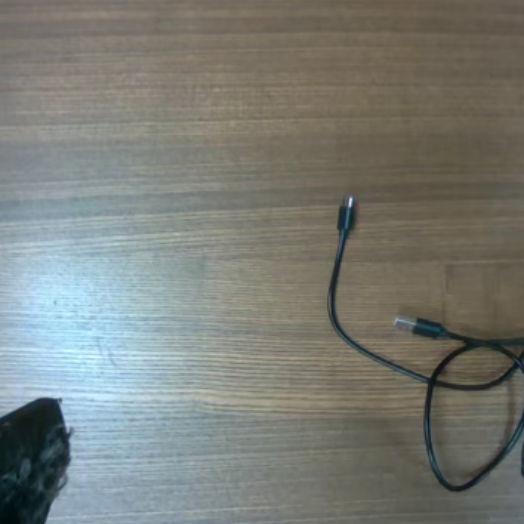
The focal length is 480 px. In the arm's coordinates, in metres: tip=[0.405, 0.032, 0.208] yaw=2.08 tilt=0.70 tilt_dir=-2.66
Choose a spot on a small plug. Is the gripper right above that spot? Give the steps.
Small plug: at (427, 329)
Going straight down, the gripper lands at: (290, 394)
Error right in the picture ≈ 0.089 m
Error up in the picture ≈ 0.042 m
Picture right, in the arm's axes = (cos(yaw), sin(yaw)) = (cos(2.08), sin(2.08)) = (-0.487, 0.873)
Picture up, in the arm's axes = (-sin(yaw), cos(yaw)) = (-0.873, -0.487)
Move = error right * picture right + error up * picture up = 0.089 * (-0.487, 0.873) + 0.042 * (-0.873, -0.487) = (-0.080, 0.057) m
Target = tip + move = (0.405, 0.032) + (-0.080, 0.057) = (0.325, 0.089) m
Distance to move = sqrt((-0.080)^2 + 0.057^2) = 0.098 m
Lined up (within 0.02 m)? 0.098 >= 0.02, so no
